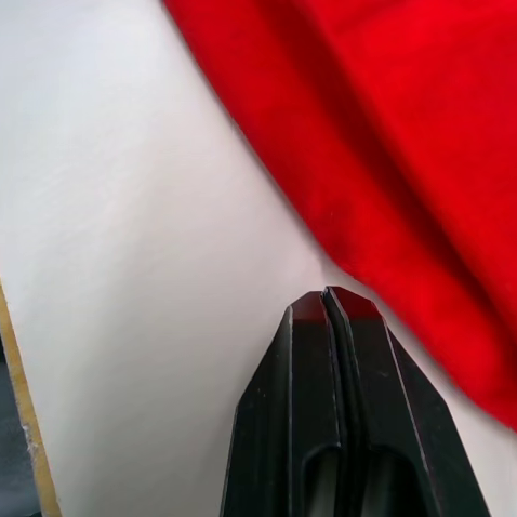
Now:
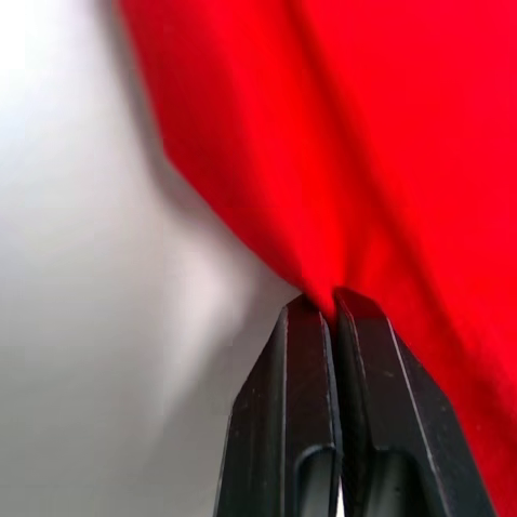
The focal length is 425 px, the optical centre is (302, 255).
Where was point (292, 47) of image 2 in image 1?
[470, 224]
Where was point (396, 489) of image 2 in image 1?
on the gripper
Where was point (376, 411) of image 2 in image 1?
on the gripper
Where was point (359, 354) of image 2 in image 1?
on the gripper
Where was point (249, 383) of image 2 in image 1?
on the gripper
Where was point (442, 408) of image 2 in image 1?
on the gripper
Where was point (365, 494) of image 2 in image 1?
on the gripper
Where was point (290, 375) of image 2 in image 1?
on the gripper
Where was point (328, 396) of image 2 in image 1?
on the gripper
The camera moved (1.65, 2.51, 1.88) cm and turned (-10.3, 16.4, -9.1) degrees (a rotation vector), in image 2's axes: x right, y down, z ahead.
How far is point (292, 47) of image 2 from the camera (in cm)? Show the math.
Same point in image 1: (470, 224)
Lens distortion: small
Corrected for the turn = (470, 224) rotated by (10.3, -16.4, 9.1) degrees = (351, 167)
Parallax in y = 167 - 47 = 120 px
Pixels from centre = 167 - 255 = -88 px
Depth = (focal length * move down - pixels from centre * move ahead) / parallax = (425 * 2.51 - (-88) * 1.88) / 120 = (1066.75 - (-165.44)) / 120 = 1232.19 / 120 = 10.3 cm
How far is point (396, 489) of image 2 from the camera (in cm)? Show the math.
Same point in image 1: it moves with the camera, so can't triangulate
Estimated depth ≈ 5.9 cm
